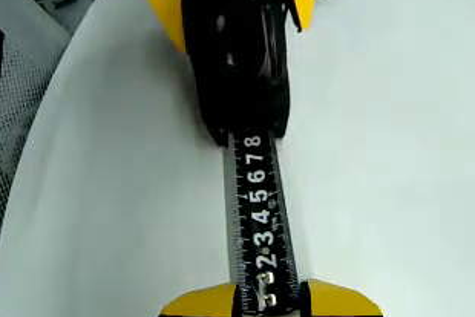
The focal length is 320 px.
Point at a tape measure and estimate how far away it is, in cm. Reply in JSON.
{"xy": [265, 277], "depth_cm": 11.5}
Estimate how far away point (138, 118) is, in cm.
19.0
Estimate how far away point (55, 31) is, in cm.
26.6
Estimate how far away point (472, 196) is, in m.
0.145
